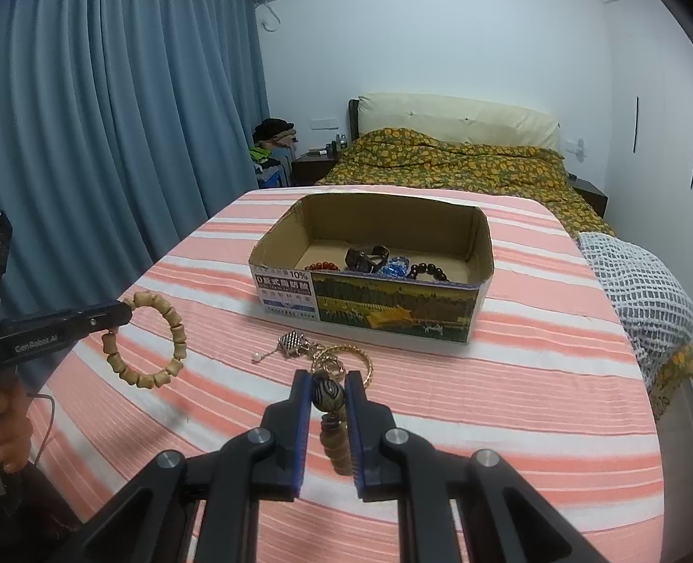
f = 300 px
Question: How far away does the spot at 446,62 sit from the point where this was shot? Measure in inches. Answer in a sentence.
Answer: In this image, the depth of the spot at 446,62 is roughly 59.5 in.

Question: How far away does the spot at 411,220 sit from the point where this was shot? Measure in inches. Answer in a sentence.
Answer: In this image, the depth of the spot at 411,220 is roughly 15.9 in.

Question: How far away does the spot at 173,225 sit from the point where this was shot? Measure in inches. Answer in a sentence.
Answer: In this image, the depth of the spot at 173,225 is roughly 53.5 in.

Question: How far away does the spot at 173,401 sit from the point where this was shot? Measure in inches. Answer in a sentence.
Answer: In this image, the depth of the spot at 173,401 is roughly 9.7 in.

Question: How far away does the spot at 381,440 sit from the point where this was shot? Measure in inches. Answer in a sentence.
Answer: In this image, the depth of the spot at 381,440 is roughly 2.9 in.

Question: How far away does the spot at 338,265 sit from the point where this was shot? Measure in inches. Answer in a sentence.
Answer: In this image, the depth of the spot at 338,265 is roughly 16.3 in.

